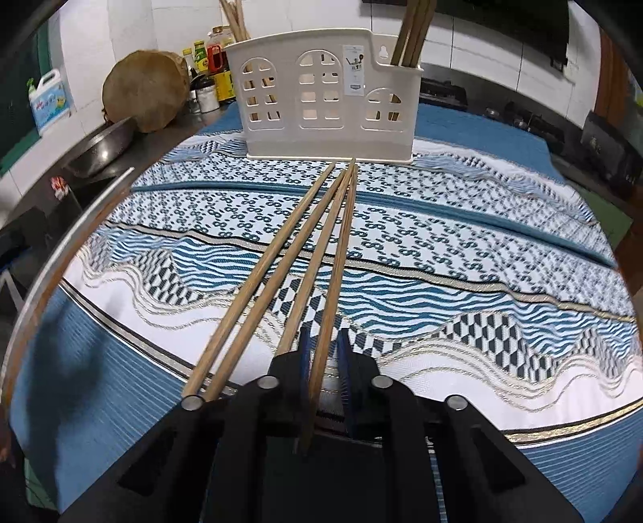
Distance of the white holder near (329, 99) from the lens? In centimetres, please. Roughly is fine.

19 cm.

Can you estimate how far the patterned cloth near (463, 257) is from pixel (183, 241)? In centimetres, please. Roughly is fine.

22 cm.

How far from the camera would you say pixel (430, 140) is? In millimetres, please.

281 mm.

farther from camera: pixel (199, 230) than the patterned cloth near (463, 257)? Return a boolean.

True

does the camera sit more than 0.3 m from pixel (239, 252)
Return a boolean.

False

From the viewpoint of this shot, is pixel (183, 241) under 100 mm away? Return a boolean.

False

